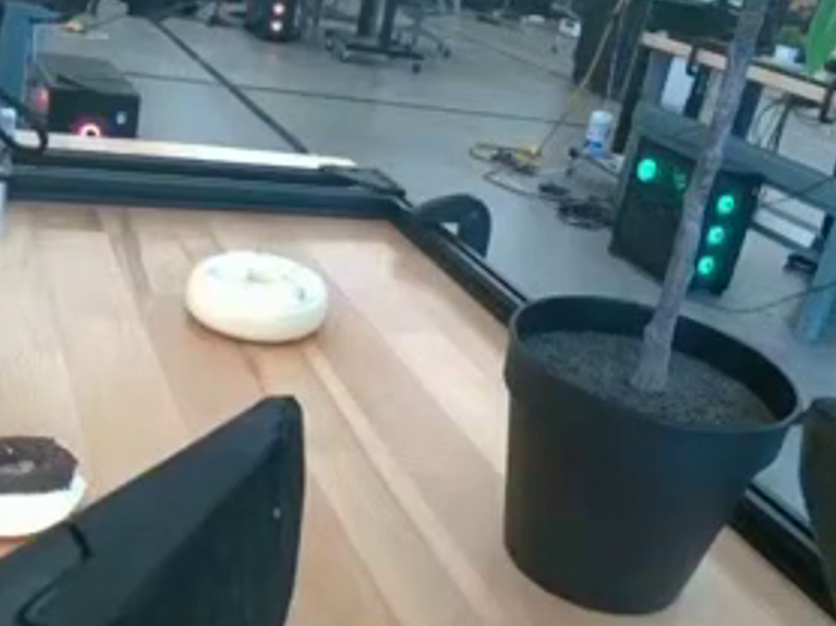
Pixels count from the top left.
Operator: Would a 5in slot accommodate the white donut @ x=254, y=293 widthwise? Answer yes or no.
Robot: yes
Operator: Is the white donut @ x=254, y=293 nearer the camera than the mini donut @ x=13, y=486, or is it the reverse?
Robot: Going with the mini donut.
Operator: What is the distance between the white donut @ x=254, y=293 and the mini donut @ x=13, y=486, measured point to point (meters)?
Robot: Roughly 0.223m.
